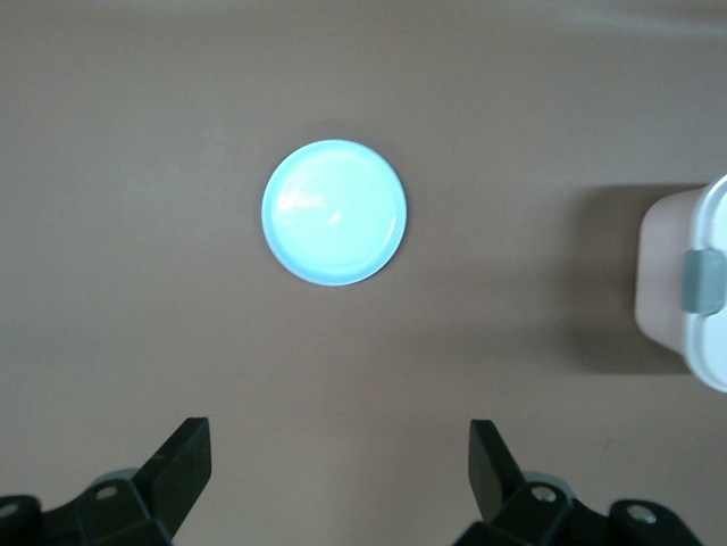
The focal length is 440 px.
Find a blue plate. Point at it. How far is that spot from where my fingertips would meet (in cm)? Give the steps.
Where the fingertips would meet: at (339, 444), depth ≈ 16.4 cm
Blue plate: at (334, 201), depth ≈ 57.6 cm
Forward = object depth − fingertip depth = 57.6 − 16.4 = 41.2 cm
Right of the fingertips ≈ -3.2 cm
Down from the fingertips ≈ -16.1 cm
Distance = √(forward² + right² + down²) = √(41.2² + (-3.2)² + (-16.1)²) = 44.3 cm
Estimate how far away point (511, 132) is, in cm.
57.3
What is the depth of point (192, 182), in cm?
58.1
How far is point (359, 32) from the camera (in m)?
0.560
